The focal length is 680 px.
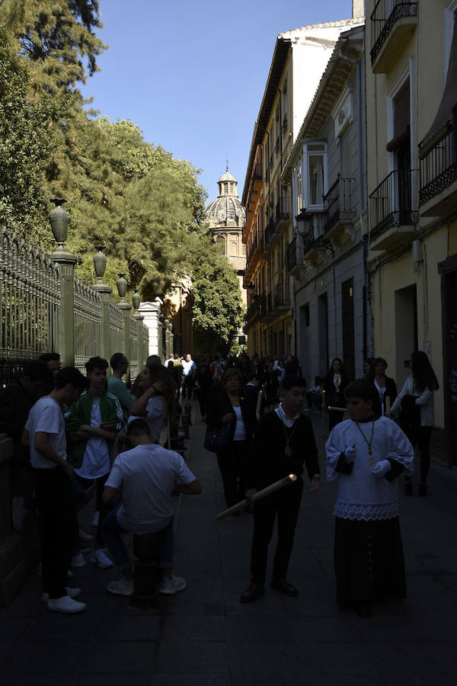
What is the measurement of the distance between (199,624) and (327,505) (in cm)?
379

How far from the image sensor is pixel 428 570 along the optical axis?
541 cm

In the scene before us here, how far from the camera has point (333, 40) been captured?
25.0m

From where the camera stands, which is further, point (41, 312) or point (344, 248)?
point (344, 248)

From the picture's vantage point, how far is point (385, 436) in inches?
183

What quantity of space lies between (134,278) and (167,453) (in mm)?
30255

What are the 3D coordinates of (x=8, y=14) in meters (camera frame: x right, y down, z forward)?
(-7.65, -11.42, 23.75)

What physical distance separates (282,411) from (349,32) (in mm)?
12743

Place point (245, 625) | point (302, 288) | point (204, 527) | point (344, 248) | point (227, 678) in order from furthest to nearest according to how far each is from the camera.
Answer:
point (302, 288) → point (344, 248) → point (204, 527) → point (245, 625) → point (227, 678)

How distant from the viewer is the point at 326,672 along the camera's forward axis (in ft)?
12.0

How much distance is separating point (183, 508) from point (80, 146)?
891 inches

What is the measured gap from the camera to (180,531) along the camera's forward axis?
671cm

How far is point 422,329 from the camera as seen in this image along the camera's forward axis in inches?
444

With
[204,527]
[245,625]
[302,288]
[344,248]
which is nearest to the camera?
[245,625]

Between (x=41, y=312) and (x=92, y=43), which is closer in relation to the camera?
(x=41, y=312)

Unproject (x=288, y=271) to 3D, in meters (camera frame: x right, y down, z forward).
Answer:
(2.23, -2.66, 25.47)

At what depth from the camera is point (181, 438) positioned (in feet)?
39.1

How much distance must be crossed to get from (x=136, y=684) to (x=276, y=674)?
0.74 metres

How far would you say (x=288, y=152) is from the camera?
27078 millimetres

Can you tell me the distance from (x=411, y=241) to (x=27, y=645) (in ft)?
31.6

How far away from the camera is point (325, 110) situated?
18.7m

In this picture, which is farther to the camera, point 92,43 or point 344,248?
point 92,43

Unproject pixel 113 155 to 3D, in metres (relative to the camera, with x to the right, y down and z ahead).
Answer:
(-4.96, -8.08, 29.33)
